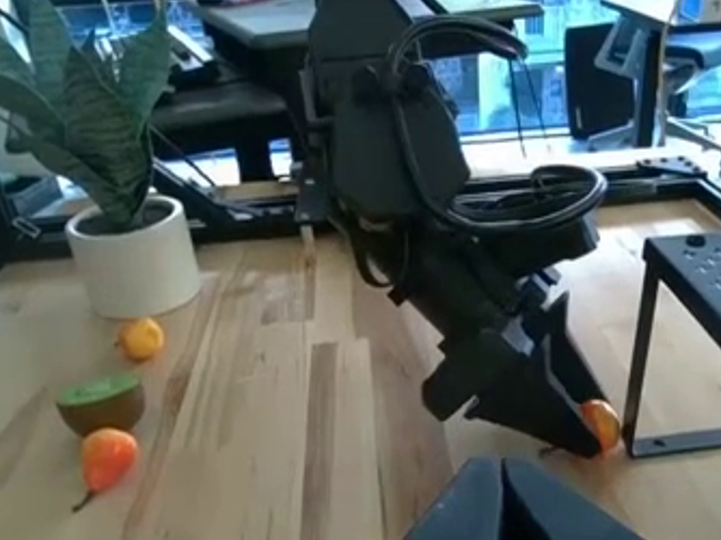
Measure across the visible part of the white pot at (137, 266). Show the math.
Physical size ≈ 9.0 cm
Opposite edges: (81, 271), (190, 244)
Size in pixels = √((190 − 81)² + (271 − 244)²) = 112 px
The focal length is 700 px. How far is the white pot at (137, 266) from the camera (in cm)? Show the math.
Distance from the camera = focal length × physical size / size in pixels = 700 × 9.0 / 112 = 56.2 cm
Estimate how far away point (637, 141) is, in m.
2.84
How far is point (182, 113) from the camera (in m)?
0.96
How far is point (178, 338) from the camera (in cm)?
56.3
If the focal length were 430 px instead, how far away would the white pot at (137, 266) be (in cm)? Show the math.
Distance from the camera = focal length × physical size / size in pixels = 430 × 9.0 / 112 = 34.6 cm
